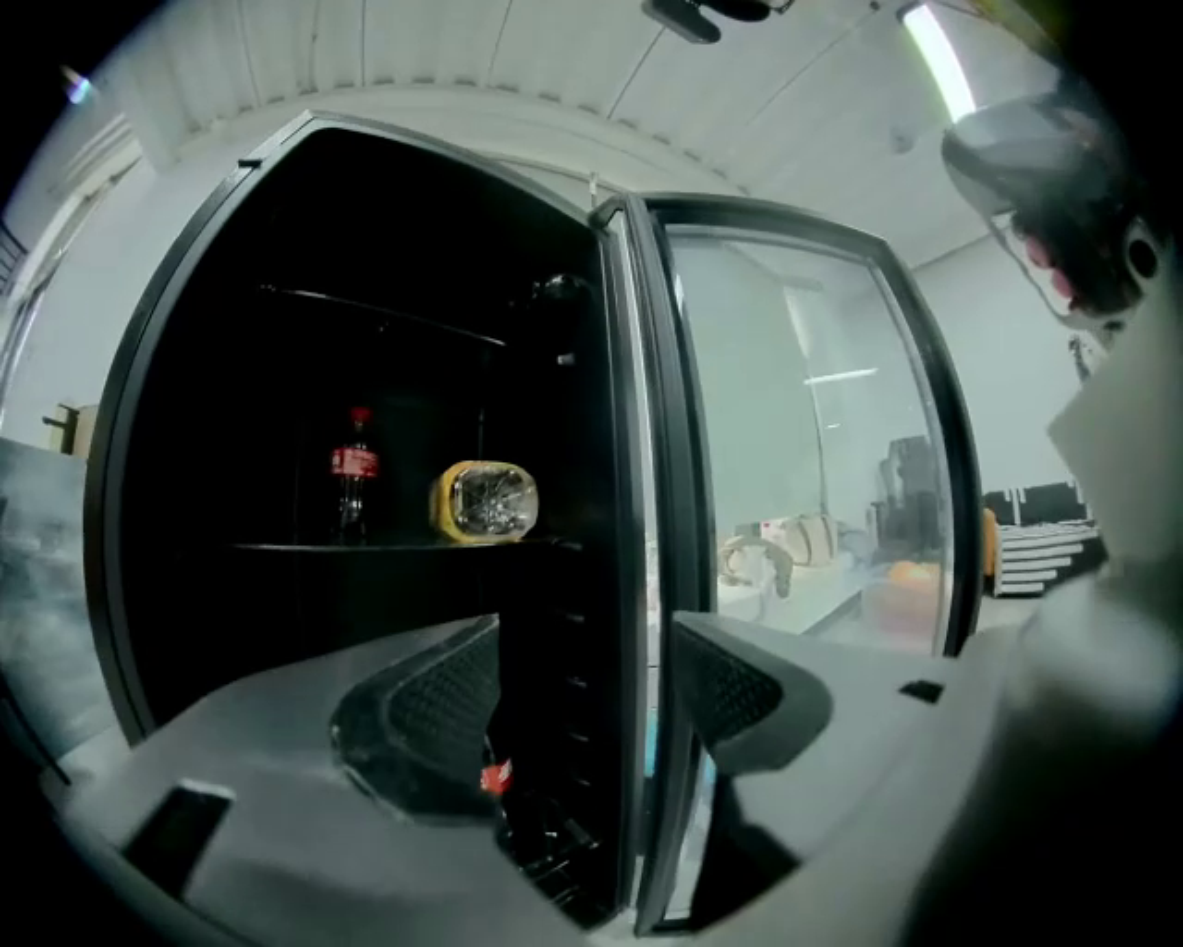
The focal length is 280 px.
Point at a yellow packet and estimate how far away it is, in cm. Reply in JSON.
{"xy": [487, 504], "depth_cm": 29.2}
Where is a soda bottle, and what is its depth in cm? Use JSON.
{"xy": [350, 476], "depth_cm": 27.1}
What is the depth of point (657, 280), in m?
0.233
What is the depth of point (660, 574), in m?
0.206
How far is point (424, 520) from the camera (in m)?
0.385
